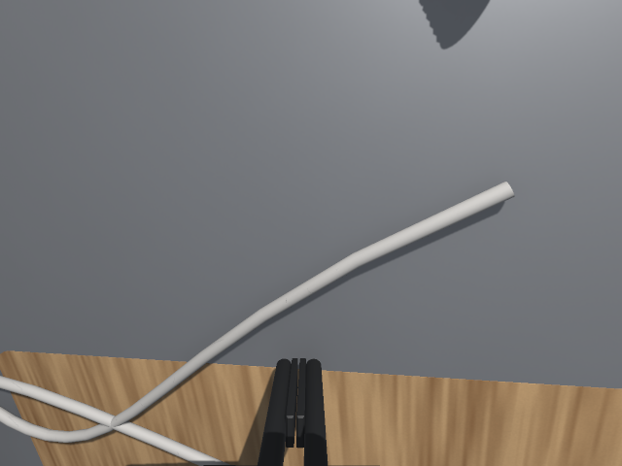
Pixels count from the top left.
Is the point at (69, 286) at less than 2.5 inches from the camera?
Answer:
No
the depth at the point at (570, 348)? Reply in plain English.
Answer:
The distance from the camera to the point at (570, 348) comes out to 4.4 inches.
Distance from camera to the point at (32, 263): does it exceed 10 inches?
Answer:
No
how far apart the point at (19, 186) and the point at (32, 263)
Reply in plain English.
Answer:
Going straight from the point at (19, 186) to the point at (32, 263) covers 1.3 inches.
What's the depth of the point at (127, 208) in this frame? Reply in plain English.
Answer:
From where the picture was taken, the point at (127, 208) is about 4.9 inches away.
